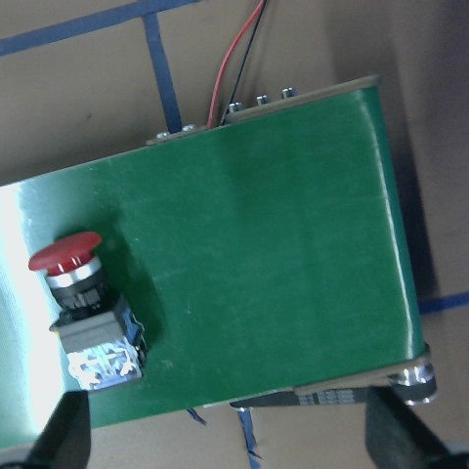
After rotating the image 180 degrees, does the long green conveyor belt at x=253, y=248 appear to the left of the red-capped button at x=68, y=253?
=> yes
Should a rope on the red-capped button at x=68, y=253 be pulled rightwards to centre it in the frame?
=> yes
